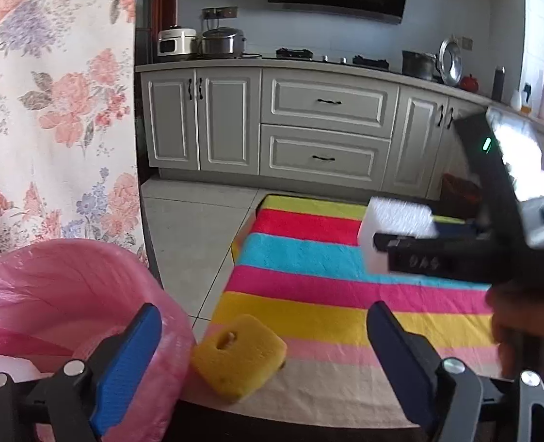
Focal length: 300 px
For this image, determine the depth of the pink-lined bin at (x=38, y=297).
0.8 feet
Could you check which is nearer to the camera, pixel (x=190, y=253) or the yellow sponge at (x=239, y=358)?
the yellow sponge at (x=239, y=358)
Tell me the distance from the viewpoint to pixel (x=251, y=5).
5.6 feet
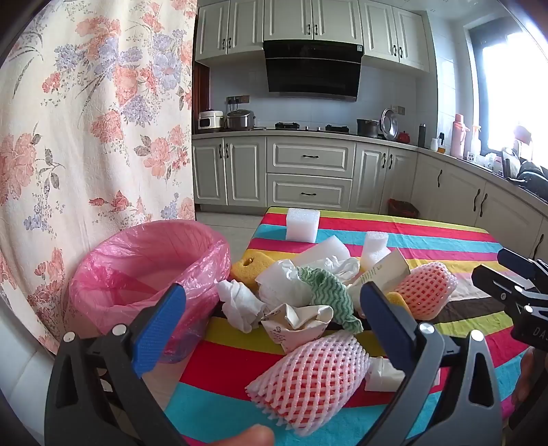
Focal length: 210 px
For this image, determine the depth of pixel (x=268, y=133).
5.4 feet
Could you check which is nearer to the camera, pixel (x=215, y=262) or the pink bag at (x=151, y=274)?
pixel (x=215, y=262)
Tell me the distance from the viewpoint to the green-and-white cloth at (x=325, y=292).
0.7 feet
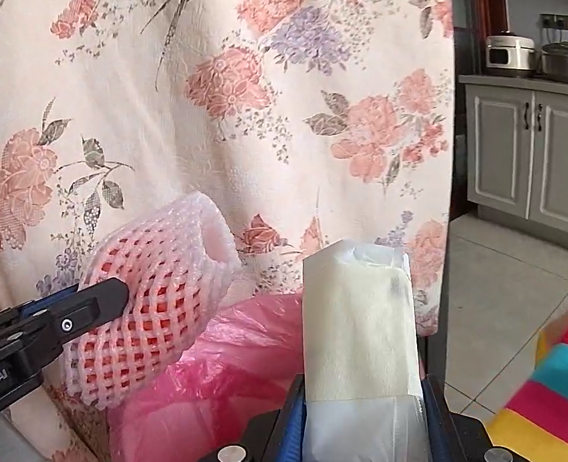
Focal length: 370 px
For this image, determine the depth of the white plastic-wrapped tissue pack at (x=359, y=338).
0.3 feet
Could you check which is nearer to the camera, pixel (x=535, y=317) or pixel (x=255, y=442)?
pixel (x=255, y=442)
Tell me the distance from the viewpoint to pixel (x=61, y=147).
0.9 feet
